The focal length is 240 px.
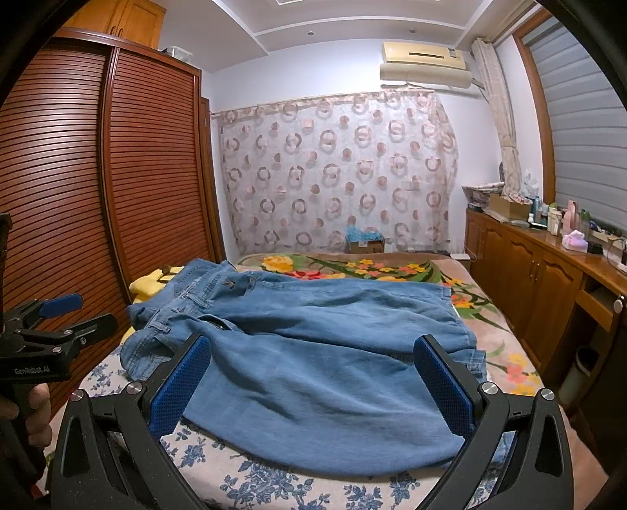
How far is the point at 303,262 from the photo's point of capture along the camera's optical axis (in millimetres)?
1468

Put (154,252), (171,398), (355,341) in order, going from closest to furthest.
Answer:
(171,398) → (355,341) → (154,252)

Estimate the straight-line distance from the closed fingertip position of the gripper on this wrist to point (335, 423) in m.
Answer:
0.148

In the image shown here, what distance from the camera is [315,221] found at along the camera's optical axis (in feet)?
7.079

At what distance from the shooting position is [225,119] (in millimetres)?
1980

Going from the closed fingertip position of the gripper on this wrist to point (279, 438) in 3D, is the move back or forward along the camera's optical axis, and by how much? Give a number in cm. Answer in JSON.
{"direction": "forward", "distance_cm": 7.0}

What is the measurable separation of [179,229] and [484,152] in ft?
7.935

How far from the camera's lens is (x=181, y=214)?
1.185 metres

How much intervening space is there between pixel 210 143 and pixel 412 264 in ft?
6.404

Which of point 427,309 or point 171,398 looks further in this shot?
point 427,309

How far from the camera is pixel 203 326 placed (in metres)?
0.336

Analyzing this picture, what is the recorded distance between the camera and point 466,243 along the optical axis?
1880 millimetres

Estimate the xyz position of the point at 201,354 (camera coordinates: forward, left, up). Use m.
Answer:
(0.101, 0.051, -0.041)

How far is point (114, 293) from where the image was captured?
79.0cm

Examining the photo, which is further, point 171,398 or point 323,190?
point 323,190

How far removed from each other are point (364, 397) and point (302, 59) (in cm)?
252.2

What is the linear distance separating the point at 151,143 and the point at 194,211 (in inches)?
19.59

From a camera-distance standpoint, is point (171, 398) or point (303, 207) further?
point (303, 207)

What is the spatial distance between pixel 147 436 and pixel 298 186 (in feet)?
7.167

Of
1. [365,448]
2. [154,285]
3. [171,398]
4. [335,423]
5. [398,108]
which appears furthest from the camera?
[398,108]

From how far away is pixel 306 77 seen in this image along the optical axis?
1.721m

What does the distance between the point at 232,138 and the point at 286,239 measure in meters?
1.141

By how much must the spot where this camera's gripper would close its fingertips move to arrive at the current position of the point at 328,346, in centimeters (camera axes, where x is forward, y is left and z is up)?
(17.7, -2.1, -6.6)

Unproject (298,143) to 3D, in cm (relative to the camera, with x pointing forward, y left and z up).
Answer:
(195.7, 11.1, 108.4)

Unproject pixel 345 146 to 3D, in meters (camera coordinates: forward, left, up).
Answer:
(1.891, -0.295, 1.023)

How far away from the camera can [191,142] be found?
3.885 feet

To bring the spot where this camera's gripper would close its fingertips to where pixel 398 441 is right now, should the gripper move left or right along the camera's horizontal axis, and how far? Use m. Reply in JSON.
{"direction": "right", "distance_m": 0.084}
